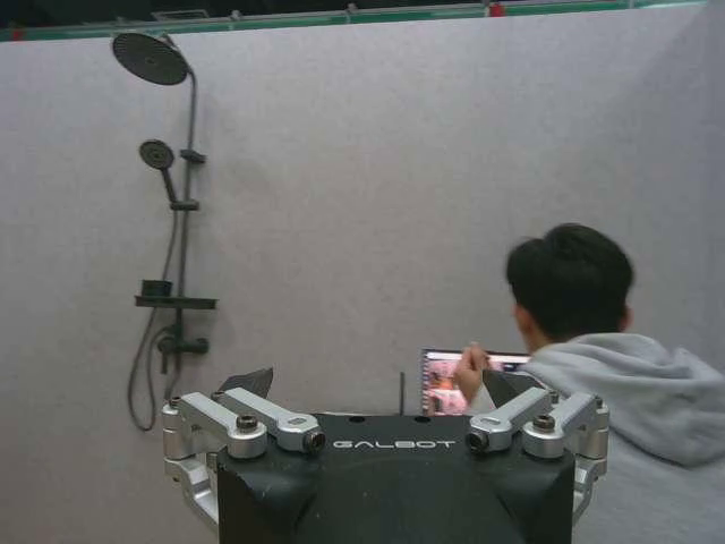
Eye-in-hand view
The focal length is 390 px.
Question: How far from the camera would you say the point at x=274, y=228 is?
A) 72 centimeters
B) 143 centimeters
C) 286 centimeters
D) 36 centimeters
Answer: B

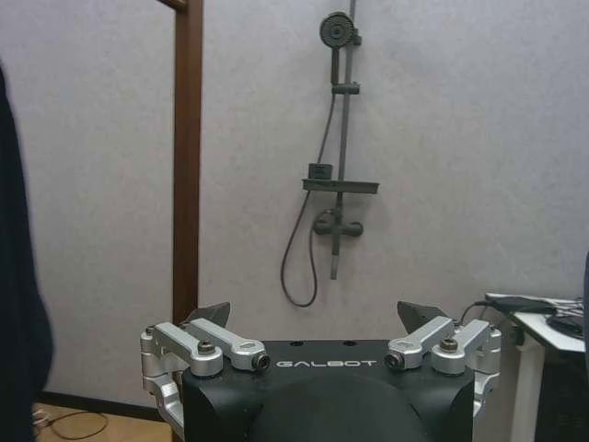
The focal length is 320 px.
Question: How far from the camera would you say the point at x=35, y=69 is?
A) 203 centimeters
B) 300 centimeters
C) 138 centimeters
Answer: C

